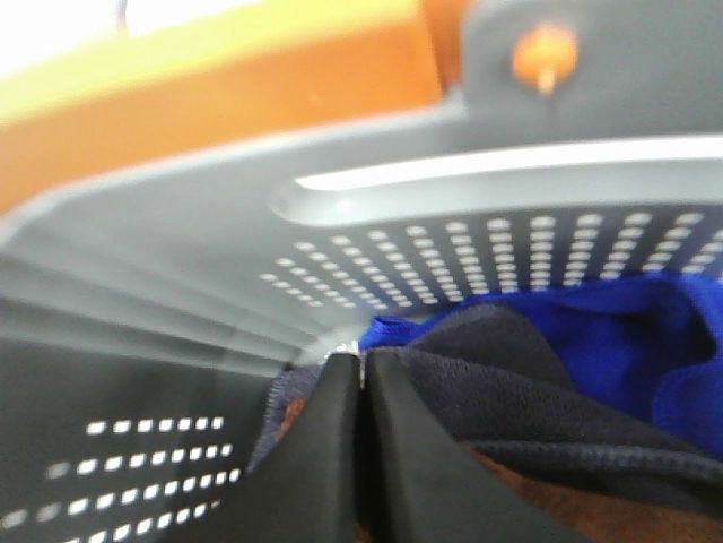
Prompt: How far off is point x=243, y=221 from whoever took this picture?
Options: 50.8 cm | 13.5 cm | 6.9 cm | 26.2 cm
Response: 13.5 cm

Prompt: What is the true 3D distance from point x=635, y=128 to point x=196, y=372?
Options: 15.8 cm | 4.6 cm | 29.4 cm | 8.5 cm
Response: 15.8 cm

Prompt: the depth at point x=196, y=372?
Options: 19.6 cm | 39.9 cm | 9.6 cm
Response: 19.6 cm

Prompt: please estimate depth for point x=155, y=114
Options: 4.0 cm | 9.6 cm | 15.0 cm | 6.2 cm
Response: 9.6 cm

